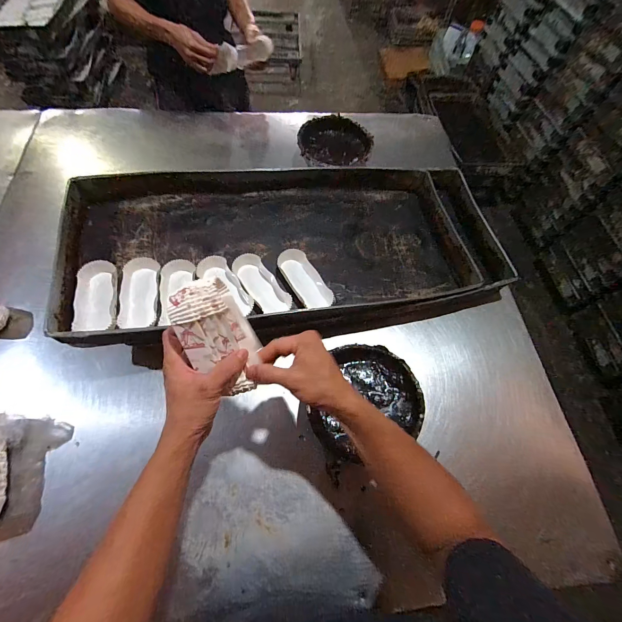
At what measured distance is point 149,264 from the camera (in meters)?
0.615

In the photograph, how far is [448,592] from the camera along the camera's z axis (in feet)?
1.312

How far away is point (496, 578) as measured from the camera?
0.372 m

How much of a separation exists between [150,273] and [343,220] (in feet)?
1.532

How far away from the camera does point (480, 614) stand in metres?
0.369

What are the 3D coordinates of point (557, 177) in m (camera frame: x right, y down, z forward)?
(1.374, -0.747, 1.675)

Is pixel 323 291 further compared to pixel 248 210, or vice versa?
pixel 248 210

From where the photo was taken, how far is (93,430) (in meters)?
0.548

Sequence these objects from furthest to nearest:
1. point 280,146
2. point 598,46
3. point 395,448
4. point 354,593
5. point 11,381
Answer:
point 598,46 → point 280,146 → point 11,381 → point 354,593 → point 395,448

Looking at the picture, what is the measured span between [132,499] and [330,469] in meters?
0.326

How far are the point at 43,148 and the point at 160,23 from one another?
0.505 m

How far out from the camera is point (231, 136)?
88.4 cm

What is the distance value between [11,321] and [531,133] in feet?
8.561

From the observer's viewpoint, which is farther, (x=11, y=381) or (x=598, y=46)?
(x=598, y=46)

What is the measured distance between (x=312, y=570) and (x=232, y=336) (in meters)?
0.405

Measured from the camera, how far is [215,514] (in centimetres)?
50.1

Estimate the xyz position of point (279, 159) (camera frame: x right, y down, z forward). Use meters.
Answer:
(-0.090, -0.434, 0.864)

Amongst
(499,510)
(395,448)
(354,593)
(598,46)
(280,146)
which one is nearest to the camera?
(395,448)

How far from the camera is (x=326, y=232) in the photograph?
742 millimetres

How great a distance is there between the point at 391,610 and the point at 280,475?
238 mm

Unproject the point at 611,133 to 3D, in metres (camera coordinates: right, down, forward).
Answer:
(1.424, -0.840, 1.422)

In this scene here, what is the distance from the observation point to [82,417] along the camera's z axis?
1.823 ft

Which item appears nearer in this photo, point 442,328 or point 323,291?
point 323,291
